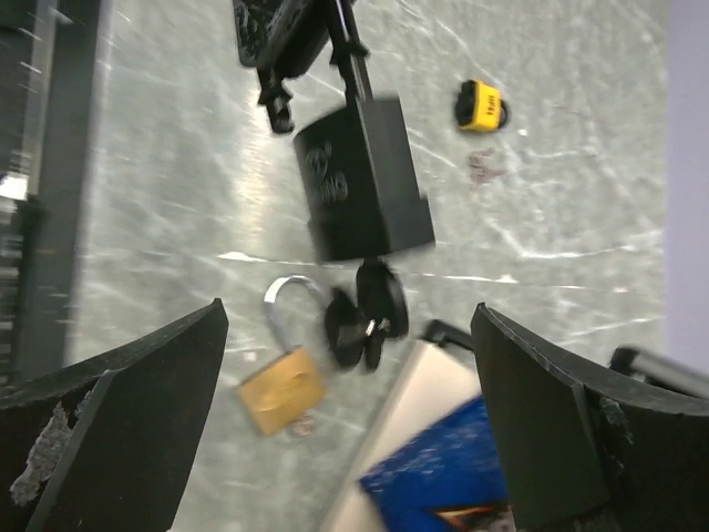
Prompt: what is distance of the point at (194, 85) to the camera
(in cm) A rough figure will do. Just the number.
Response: 37

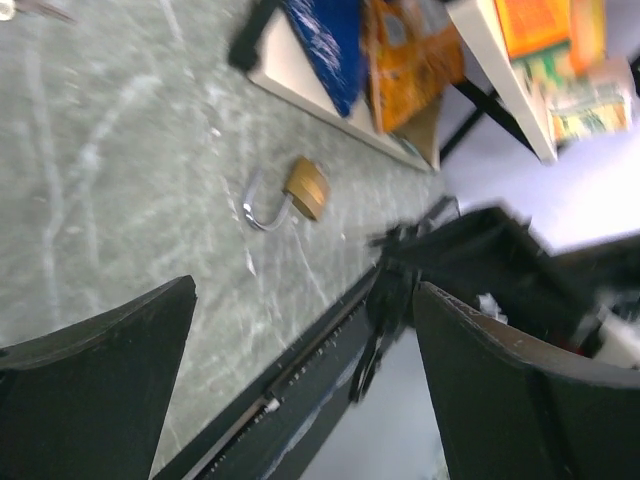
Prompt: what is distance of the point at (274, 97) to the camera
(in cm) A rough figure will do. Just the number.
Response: 44

